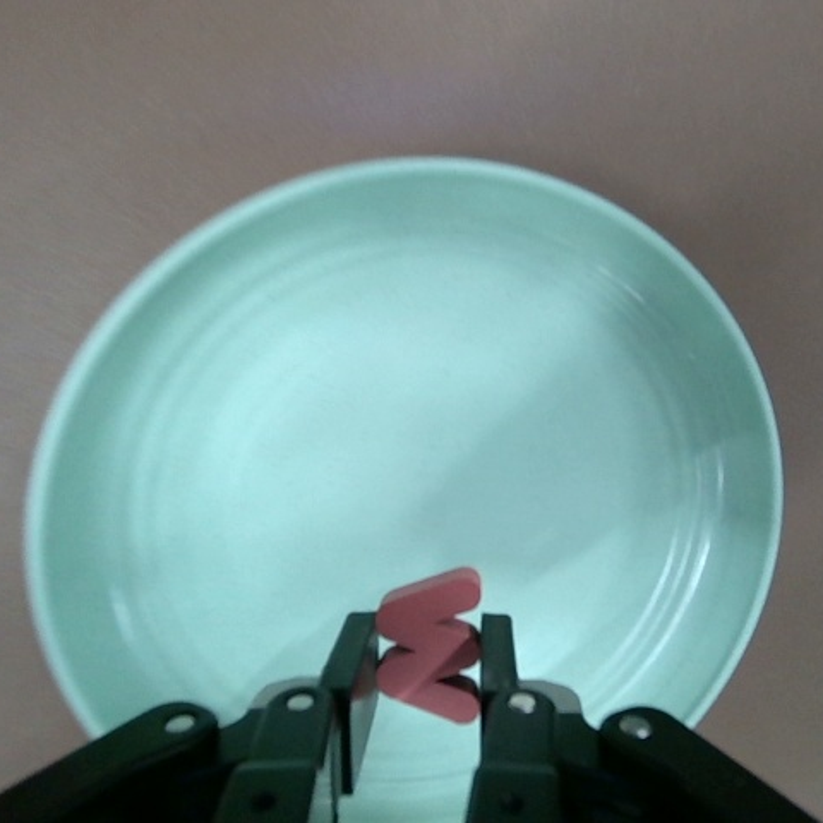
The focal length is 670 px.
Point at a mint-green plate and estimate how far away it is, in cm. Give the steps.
Position in the image: (396, 372)
Edge pixels: (39, 450), (776, 435)
Span in the image = √((776 − 39)² + (450 − 435)²) = 737 px
True span ≈ 18.7 cm
Depth = focal length × true span / span in the image = 670 × 18.7 / 737 = 17.0 cm
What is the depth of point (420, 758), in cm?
20.7
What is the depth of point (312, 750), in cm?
10.5
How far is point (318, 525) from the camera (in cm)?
18.7
